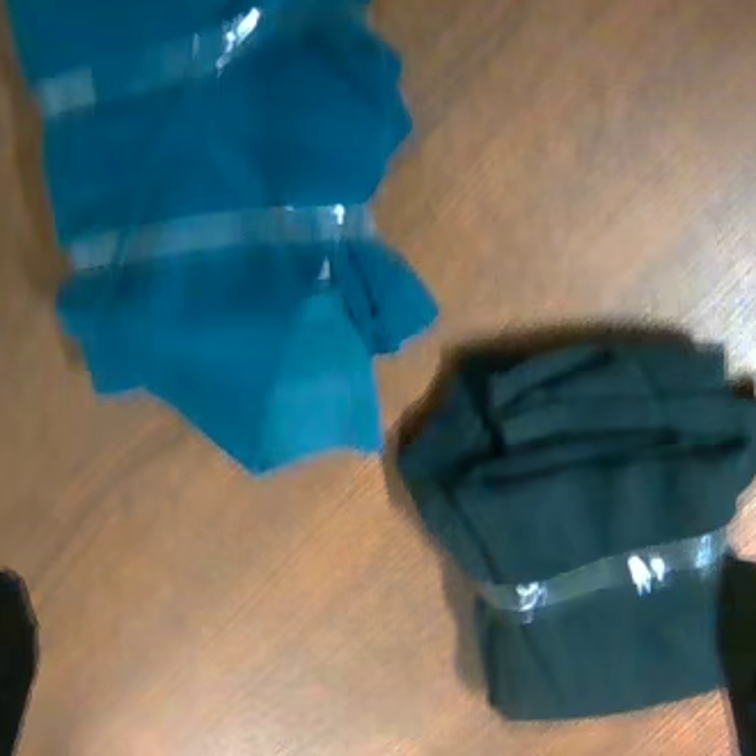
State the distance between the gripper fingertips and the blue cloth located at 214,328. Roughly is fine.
approximately 20 centimetres
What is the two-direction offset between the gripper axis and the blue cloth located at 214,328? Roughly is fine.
5 centimetres to the left, then 4 centimetres down
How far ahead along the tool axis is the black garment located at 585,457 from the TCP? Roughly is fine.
approximately 18 centimetres
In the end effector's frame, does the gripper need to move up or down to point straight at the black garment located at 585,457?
down
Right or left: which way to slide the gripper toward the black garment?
right
